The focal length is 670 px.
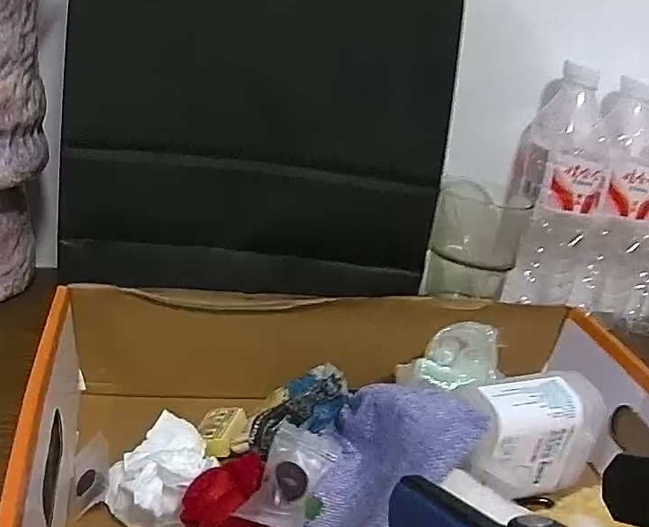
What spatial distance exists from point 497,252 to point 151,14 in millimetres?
312

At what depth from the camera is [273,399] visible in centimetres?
35.9

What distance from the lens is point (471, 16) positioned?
0.520 m

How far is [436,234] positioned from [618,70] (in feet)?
0.781

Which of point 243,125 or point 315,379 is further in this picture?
point 243,125

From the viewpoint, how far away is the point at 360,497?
292 mm

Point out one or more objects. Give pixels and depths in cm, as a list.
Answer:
- black paper bag (258, 74): 41.2 cm
- purple cloth (396, 451): 28.5 cm
- orange-rimmed cardboard box (38, 397): 24.6 cm
- white crumpled paper (159, 475): 25.1 cm

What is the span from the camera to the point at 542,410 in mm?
317

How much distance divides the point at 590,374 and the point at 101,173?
0.341m

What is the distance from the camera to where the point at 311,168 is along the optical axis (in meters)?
0.435

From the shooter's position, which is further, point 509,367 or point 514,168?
point 514,168

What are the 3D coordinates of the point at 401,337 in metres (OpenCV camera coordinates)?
(0.047, 0.044, 0.405)

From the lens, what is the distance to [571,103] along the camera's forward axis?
0.521m

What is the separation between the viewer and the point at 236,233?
0.446 meters

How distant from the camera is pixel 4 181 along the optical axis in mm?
413

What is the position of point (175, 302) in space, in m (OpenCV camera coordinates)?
(-0.082, 0.021, 0.361)

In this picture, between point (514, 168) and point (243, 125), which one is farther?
point (514, 168)

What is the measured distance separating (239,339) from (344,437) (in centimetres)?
8.7
